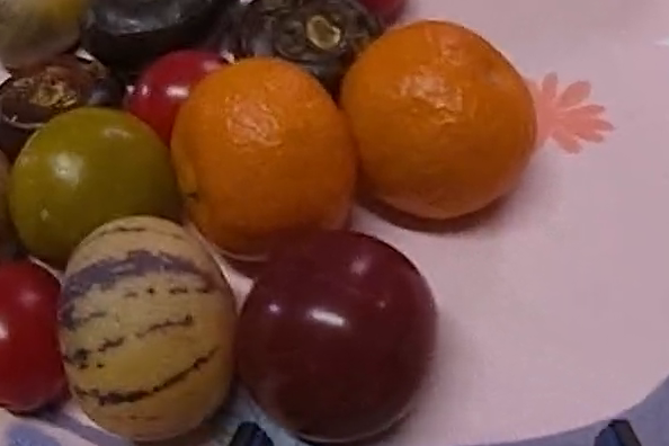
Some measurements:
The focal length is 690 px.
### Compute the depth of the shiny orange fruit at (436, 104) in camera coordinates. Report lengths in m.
around 0.144 m

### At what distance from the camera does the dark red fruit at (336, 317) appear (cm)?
around 11.8 cm

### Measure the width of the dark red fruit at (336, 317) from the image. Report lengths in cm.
around 3.5 cm

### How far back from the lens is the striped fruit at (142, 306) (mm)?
around 110 mm

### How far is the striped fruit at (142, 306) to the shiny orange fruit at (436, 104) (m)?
around 0.073 m

